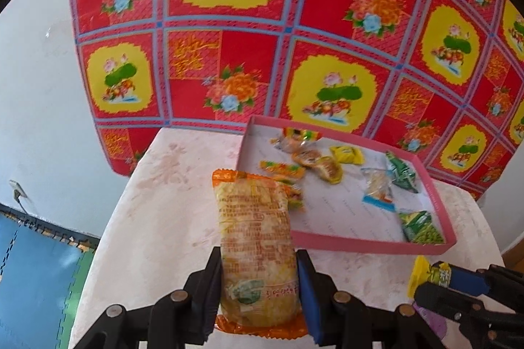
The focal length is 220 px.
**Question:** Which way across the photo must the long orange-edged cracker packet be dragged so that it reaches the pink tray @ 354,240? Answer right or left.
**Answer:** right

**Question:** hey, quick one: if someone slid the pink tray @ 354,240 over to the long orange-edged cracker packet, would it be getting closer to the camera or farther from it?
**Answer:** closer

**Question:** Is the long orange-edged cracker packet less wide than 2 cm?
**Answer:** No.

